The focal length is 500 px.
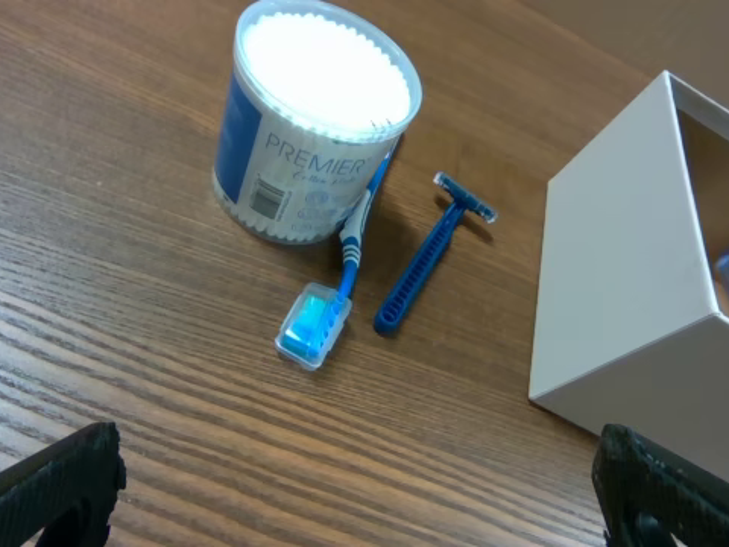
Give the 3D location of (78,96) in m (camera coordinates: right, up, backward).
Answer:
(-0.143, 0.088, -0.243)

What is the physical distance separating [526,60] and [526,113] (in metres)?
0.09

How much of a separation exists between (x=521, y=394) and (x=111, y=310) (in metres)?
0.20

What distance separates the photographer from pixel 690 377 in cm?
20.0

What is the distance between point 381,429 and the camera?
0.703 feet

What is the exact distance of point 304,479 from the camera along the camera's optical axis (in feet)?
0.63

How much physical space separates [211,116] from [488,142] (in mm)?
198

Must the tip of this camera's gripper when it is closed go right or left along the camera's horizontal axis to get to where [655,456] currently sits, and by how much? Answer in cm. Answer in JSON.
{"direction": "right", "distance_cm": 4.8}

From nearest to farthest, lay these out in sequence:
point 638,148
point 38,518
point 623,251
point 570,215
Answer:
1. point 38,518
2. point 623,251
3. point 638,148
4. point 570,215

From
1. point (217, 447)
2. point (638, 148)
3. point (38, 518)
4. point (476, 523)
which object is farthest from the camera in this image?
point (638, 148)

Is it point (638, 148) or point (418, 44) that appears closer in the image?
point (638, 148)

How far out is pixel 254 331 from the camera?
0.21 meters

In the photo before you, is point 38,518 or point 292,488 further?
point 292,488

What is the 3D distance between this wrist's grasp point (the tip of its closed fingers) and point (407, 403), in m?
0.13

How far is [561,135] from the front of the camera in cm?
41.0

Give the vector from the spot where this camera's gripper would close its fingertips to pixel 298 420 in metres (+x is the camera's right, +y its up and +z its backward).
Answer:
(-0.026, -0.026, -0.107)

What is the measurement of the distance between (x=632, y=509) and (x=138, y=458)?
15.7 centimetres

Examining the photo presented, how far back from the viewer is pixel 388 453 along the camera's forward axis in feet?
0.69

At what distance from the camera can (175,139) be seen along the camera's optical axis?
253 millimetres

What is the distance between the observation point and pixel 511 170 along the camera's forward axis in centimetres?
35.4

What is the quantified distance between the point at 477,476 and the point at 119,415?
0.15 m

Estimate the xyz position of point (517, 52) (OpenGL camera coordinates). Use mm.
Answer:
(143, 208, -462)

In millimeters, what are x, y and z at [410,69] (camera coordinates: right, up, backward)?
(20, 91, -219)

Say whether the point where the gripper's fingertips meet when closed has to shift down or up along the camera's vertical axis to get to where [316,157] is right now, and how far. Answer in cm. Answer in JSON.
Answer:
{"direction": "up", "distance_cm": 8.0}

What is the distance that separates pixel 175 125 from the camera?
25.7 cm

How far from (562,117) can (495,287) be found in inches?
8.77

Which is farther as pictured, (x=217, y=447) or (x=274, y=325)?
(x=274, y=325)
